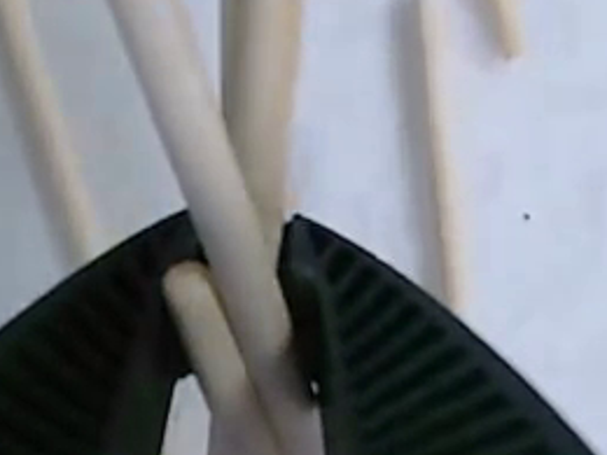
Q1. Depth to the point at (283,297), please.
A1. approximately 12.9 cm

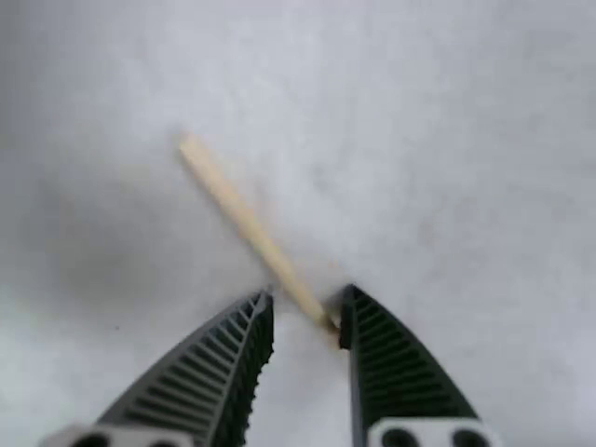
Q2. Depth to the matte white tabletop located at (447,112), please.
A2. approximately 11.3 cm

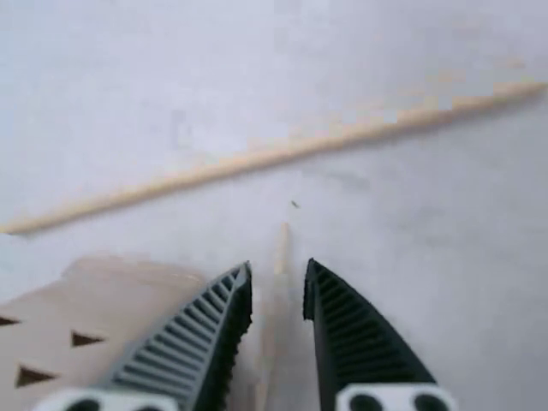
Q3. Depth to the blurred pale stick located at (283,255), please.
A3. approximately 13.0 cm

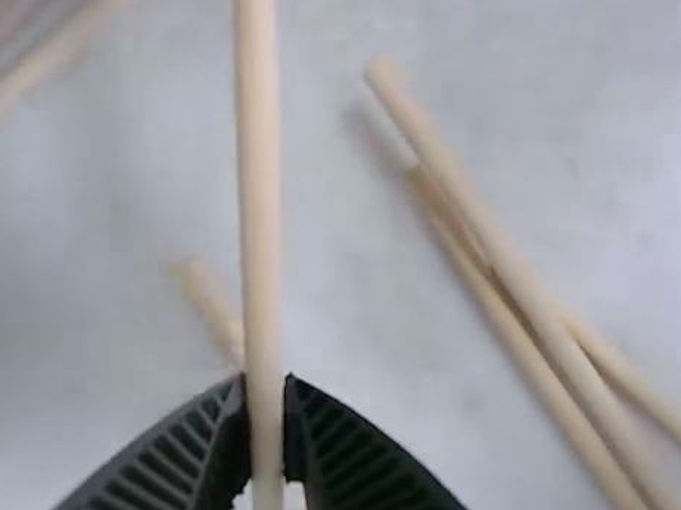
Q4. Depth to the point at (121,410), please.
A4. approximately 15.8 cm

